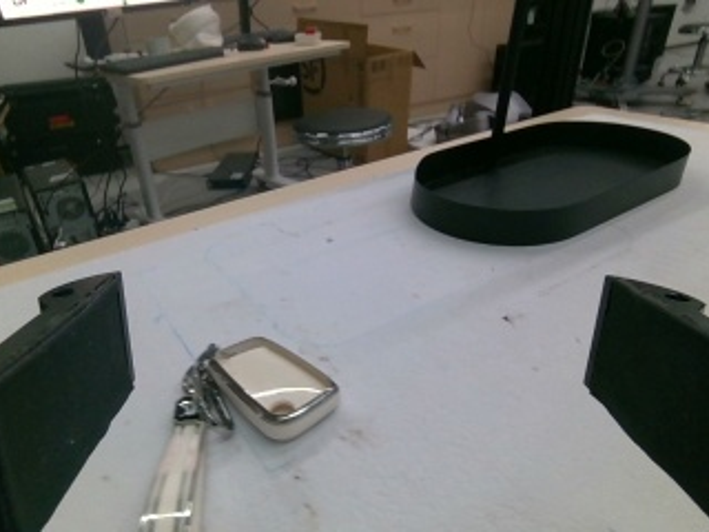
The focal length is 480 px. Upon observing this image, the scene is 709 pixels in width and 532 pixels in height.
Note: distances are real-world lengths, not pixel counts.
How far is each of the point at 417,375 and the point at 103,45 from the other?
65.35 inches

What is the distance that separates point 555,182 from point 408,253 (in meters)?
0.21

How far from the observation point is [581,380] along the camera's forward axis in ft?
0.83

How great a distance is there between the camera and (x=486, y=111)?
236.9cm

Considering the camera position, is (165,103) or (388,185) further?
(165,103)

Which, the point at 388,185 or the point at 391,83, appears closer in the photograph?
the point at 388,185

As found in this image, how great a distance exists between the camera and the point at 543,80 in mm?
2338

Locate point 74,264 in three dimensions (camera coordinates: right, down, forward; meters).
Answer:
(-0.246, -0.001, 0.400)

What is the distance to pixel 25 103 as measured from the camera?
2021 millimetres

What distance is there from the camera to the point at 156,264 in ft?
1.18

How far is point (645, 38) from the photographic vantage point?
3.44 metres

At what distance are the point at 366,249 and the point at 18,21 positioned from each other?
4.745 ft

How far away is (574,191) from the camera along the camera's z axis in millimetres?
463

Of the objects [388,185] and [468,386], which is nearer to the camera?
[468,386]

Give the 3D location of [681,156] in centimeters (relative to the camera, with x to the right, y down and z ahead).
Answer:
(30.3, -10.2, 47.5)

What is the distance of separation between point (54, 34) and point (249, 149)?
119.4 cm

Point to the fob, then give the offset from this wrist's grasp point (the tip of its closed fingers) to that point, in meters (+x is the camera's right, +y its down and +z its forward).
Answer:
[273, 389], offset (-0.039, 0.053, 0.117)

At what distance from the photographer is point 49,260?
0.41m
